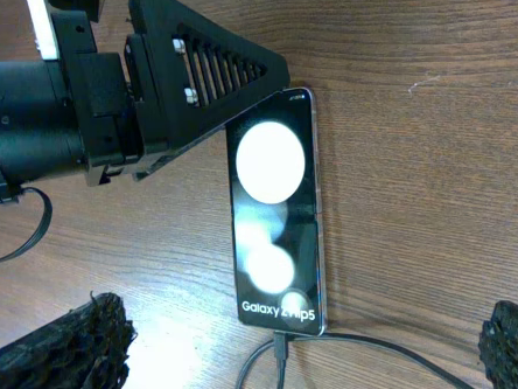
Judging by eye, the phone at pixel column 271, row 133 is twenty-six centimetres from the camera.
Relative to the end effector, the phone falls on the left.
